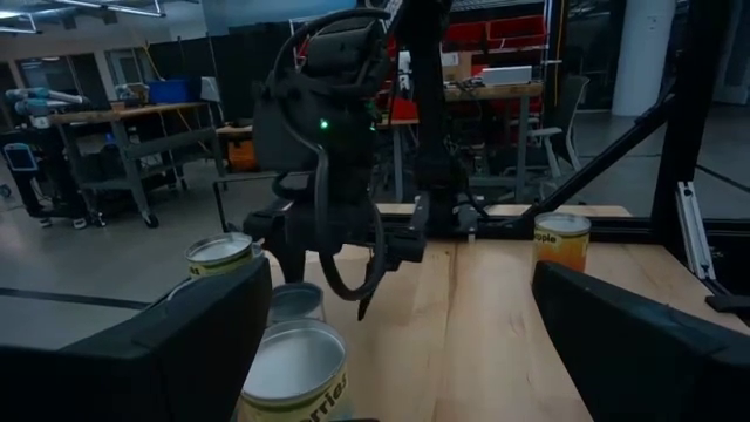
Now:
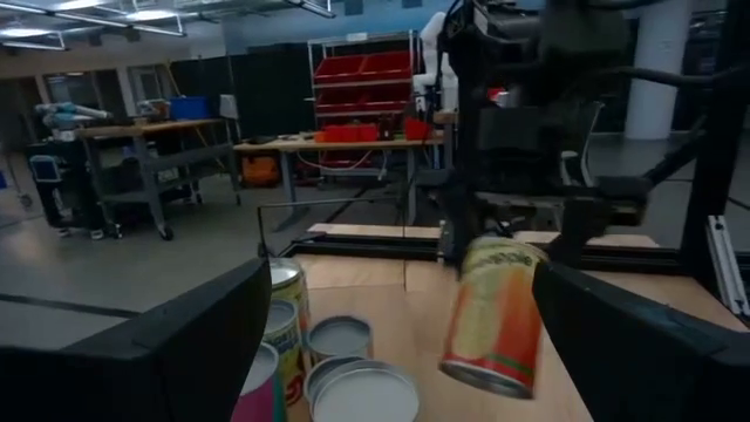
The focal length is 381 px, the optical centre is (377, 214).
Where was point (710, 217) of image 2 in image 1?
[680, 184]
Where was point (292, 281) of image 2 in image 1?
[240, 256]
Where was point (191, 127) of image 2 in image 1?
[173, 111]
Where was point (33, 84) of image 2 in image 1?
[7, 71]
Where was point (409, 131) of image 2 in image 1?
[394, 111]
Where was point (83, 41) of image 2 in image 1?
[56, 24]
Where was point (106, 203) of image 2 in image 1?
[86, 191]
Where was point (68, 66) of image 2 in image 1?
[42, 50]
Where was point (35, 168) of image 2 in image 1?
[10, 156]
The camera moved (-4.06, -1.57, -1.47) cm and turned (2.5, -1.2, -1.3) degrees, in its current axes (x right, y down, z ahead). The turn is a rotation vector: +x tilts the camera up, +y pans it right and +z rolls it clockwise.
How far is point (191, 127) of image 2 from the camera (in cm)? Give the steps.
Same point in image 1: (173, 111)
Lens distortion: small
Corrected for the turn = (173, 111) rotated by (-2.5, 1.2, 1.3) degrees = (187, 125)
Shift in x = 187 - 191 = -4 px, too small to triangulate
Depth ≈ 351.5 cm
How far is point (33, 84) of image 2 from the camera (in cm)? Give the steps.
Same point in image 1: (7, 71)
Lens distortion: small
Corrected for the turn = (7, 71) rotated by (-2.5, 1.2, 1.3) degrees = (31, 84)
Shift in x = 31 - 33 = -2 px, too small to triangulate
Depth ≈ 465.7 cm
